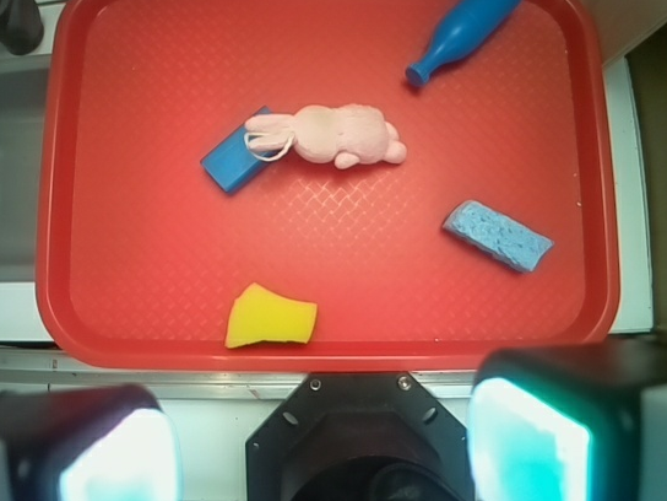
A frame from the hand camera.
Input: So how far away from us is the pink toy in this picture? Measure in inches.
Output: 10.2 in
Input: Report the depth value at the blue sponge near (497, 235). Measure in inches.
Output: 10.8 in
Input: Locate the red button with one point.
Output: No red button in view
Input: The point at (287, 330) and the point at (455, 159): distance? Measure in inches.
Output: 6.8 in
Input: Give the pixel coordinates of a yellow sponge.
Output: (270, 317)
